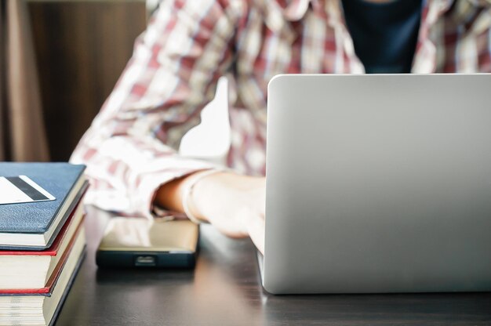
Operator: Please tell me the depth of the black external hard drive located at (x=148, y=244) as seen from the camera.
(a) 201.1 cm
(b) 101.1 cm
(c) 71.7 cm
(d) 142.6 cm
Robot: c
